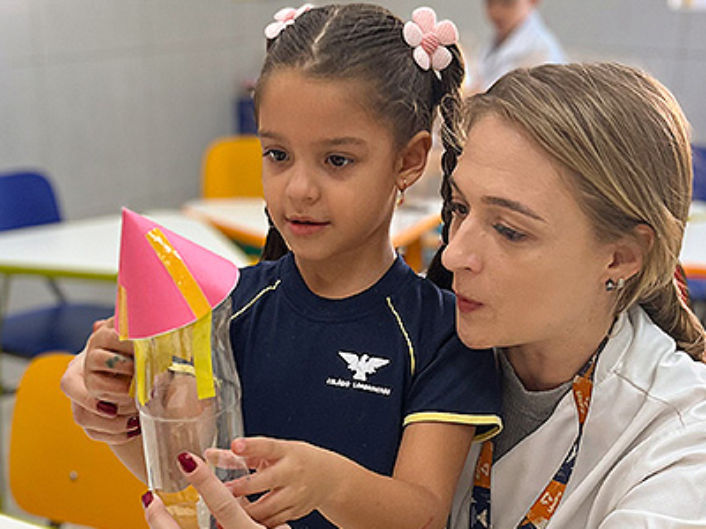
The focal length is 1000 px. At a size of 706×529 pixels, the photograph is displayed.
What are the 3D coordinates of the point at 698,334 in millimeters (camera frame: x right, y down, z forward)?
(373, 75, 1082)

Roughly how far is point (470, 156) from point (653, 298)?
0.86 ft

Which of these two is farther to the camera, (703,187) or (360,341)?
(703,187)

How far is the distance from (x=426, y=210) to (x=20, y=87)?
1772 mm

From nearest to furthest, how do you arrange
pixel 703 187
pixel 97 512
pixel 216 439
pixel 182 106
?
pixel 216 439, pixel 97 512, pixel 703 187, pixel 182 106

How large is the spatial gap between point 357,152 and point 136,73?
364cm

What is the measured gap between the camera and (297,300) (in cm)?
109

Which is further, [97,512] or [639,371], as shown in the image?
[97,512]

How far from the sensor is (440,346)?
104 centimetres

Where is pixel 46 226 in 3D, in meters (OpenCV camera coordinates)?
(-0.96, -0.12, 3.16)

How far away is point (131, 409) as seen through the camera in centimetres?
104

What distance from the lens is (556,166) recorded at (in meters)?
0.93

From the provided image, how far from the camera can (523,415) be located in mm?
1093

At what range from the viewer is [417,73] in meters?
1.02

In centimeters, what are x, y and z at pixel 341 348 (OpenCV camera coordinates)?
(-1, 9, 105)

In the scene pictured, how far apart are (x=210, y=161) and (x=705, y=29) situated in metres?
2.05

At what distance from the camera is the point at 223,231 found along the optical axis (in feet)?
10.2

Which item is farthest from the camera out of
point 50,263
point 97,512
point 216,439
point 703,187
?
point 703,187

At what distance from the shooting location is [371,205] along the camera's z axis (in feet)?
3.27

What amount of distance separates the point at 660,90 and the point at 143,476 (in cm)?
69

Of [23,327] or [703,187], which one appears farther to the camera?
[703,187]

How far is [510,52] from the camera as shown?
3673 millimetres

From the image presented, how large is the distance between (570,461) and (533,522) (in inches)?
3.3
